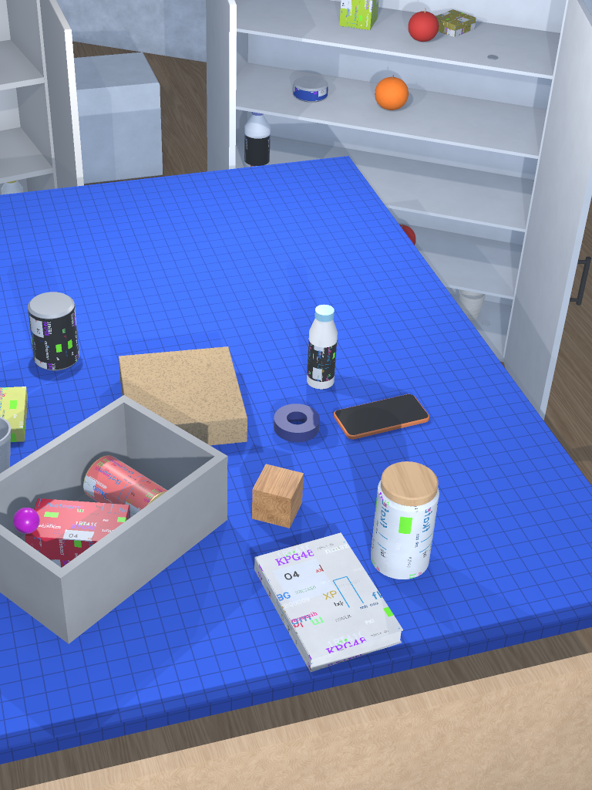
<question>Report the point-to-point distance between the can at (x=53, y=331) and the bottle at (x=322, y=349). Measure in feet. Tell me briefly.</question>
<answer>I'd say 1.4ft.</answer>
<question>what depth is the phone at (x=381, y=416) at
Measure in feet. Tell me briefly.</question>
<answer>Looks like 6.2ft.</answer>
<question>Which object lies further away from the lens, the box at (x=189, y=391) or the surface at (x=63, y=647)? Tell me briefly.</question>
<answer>Looks like the box at (x=189, y=391).</answer>
